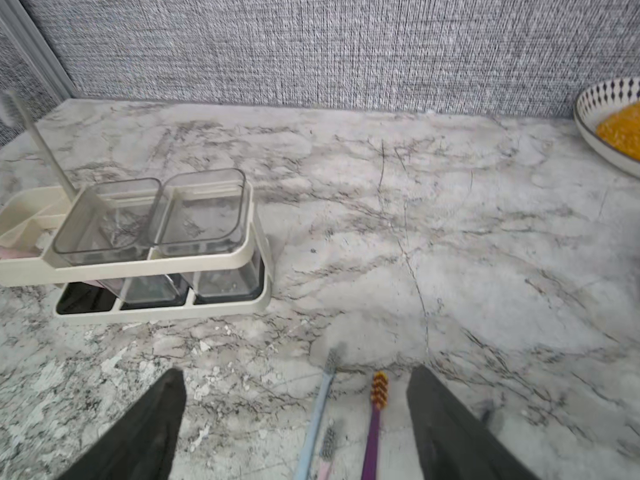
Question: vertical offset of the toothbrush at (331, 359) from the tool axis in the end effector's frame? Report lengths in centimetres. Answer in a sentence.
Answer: It's 13.1 cm down in the gripper's frame.

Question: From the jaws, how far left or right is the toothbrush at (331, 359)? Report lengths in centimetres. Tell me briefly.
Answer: 3.0 cm to the right.

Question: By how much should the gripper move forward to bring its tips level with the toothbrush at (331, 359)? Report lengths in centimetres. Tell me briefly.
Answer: Close to 11.9 cm.

